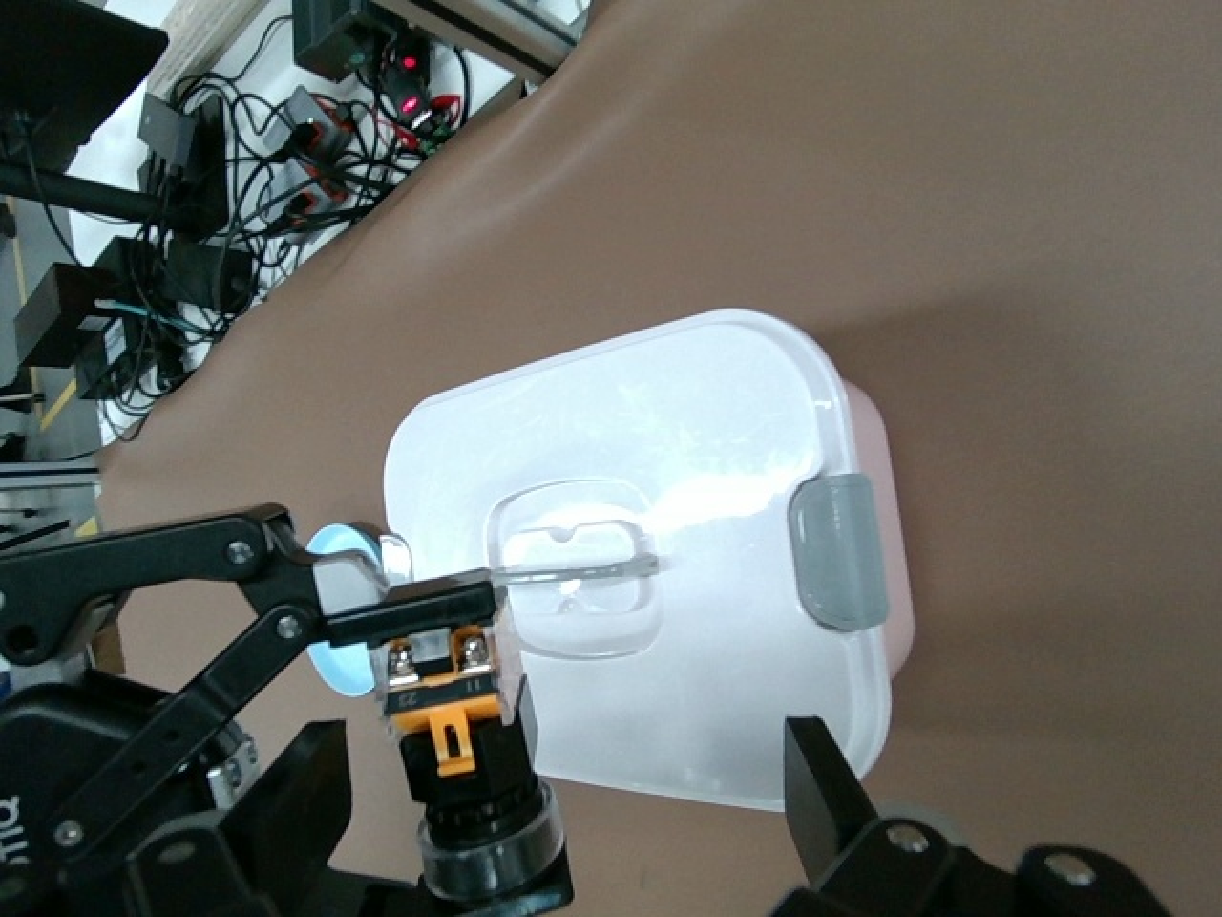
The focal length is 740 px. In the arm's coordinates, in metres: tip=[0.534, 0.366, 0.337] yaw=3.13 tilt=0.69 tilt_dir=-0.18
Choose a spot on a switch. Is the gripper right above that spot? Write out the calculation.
Switch: at (459, 736)
Going straight down, the gripper lands at: (863, 597)
Error right in the image ≈ -0.025 m
Error up in the image ≈ -0.004 m
Image right, in the arm's axes = (cos(yaw), sin(yaw)) = (cos(3.13), sin(3.13)) = (-1.000, 0.012)
Image up, in the arm's axes = (-sin(yaw), cos(yaw)) = (-0.012, -1.000)
Move = error right * image right + error up * image up = -0.025 * (-1.000, 0.012) + (-0.004) * (-0.012, -1.000) = (0.025, 0.004) m
Goal = tip + move = (0.534, 0.366) + (0.025, 0.004) = (0.559, 0.370) m
Length of the move = sqrt(0.025^2 + 0.004^2) = 0.025 m
Lined up (within 0.02 m)? 0.025 >= 0.02, so no
